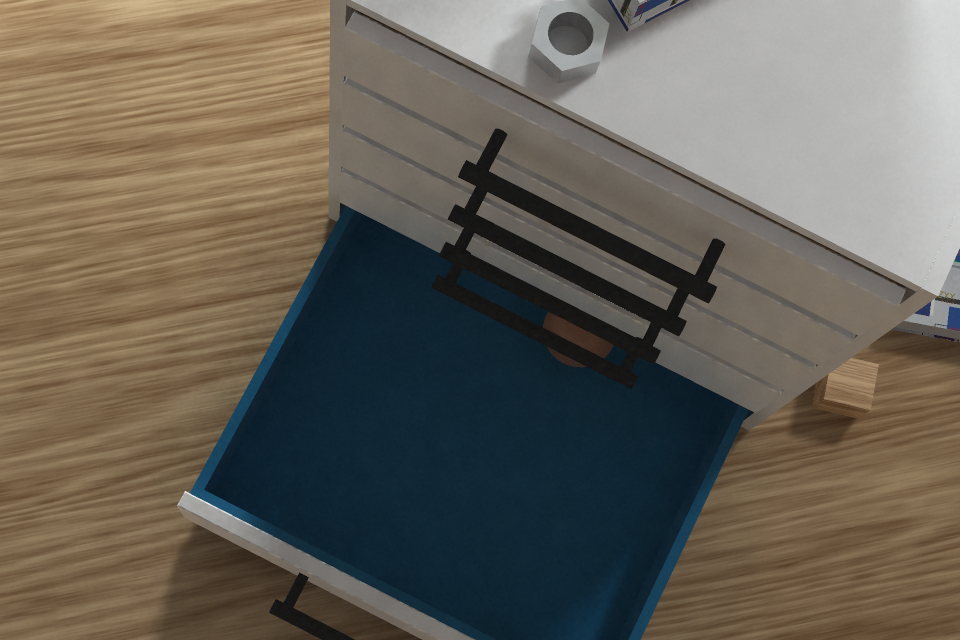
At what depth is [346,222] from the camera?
1396 mm

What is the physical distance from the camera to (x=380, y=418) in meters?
1.429

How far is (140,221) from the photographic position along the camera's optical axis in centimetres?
146.0

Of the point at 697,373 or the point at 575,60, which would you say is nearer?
the point at 575,60

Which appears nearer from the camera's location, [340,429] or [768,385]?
[768,385]

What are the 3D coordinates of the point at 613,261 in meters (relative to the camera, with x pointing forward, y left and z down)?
(1.204, -0.086, -0.038)

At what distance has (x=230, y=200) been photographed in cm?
146.9

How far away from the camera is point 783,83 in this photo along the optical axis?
1.033 meters

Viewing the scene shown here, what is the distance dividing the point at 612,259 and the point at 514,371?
0.906 ft

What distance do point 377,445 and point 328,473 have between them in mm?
43

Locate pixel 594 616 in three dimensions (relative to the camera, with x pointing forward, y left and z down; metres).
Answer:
(1.409, -0.087, 0.225)

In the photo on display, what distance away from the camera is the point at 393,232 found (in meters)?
1.461

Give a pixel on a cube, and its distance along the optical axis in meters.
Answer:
(847,389), 1.438 meters

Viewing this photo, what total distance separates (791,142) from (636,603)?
1.611 feet

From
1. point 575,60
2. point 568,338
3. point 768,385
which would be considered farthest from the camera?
point 568,338

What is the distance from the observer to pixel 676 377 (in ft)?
4.773

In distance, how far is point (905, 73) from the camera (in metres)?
1.041

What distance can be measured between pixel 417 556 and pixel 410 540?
0.043 ft
